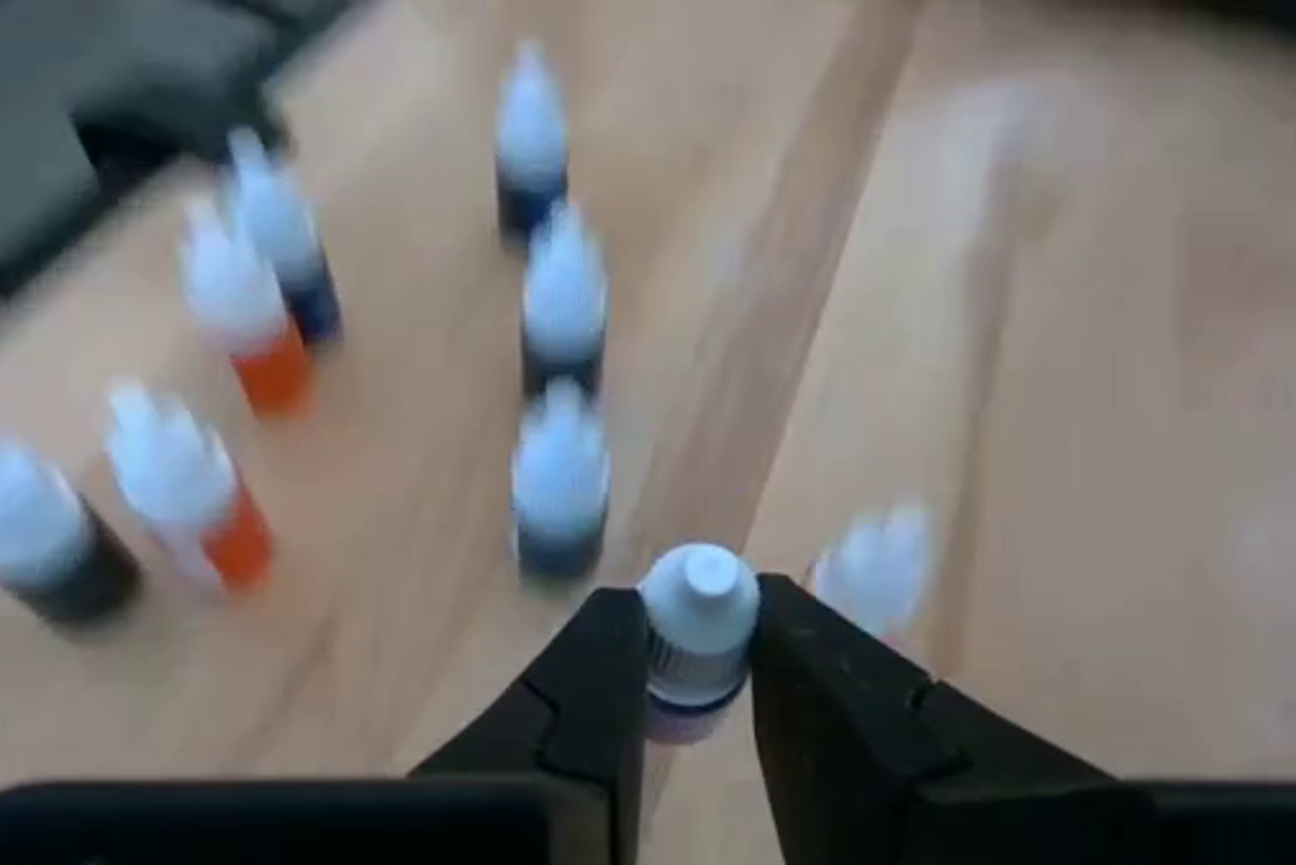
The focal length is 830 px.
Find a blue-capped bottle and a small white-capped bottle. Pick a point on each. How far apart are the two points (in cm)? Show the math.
Blue-capped bottle: pixel (535, 183), depth ~ 20.8 cm
Small white-capped bottle: pixel (186, 496), depth ~ 14.1 cm
Gap in the image plane ~ 9.3 cm
Depth gap = 20.8 - 14.1 = 6.7 cm
Straight-line distance = sqrt(gap in the image plane**2 + depth gap**2) = sqrt(9.3**2 + 6.7**2) = 11.5 cm
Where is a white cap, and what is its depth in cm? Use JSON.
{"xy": [871, 578], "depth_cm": 13.3}
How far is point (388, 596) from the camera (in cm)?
16.7
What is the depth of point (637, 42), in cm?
29.3
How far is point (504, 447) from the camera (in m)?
0.190
